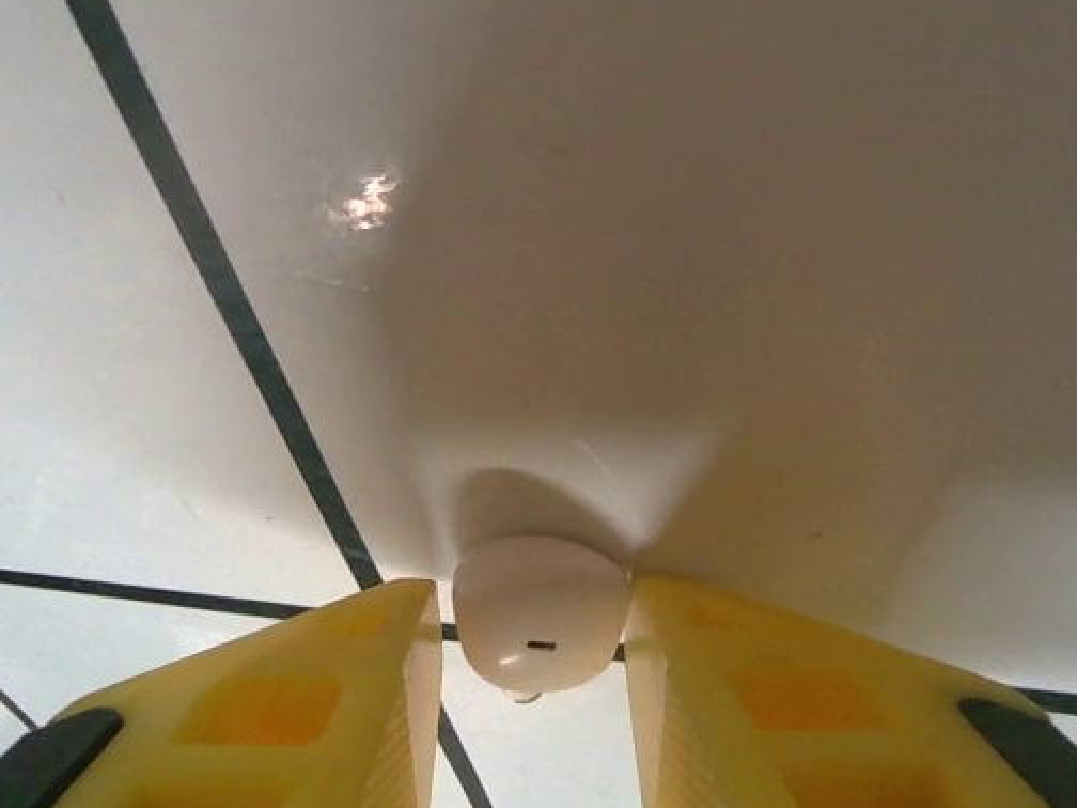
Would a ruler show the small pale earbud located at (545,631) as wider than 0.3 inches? yes
